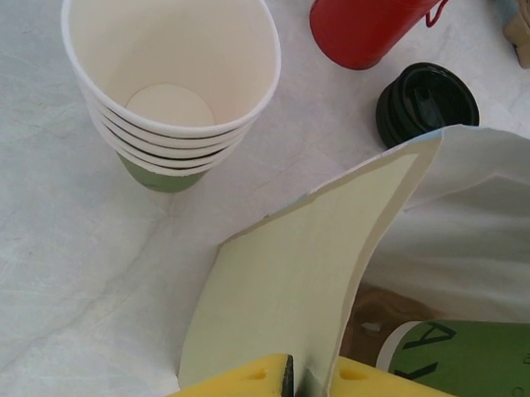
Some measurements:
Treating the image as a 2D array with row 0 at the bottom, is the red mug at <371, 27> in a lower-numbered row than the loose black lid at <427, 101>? No.
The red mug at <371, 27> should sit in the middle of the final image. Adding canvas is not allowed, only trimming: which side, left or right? Left.
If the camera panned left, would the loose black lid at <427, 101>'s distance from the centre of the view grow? Yes.
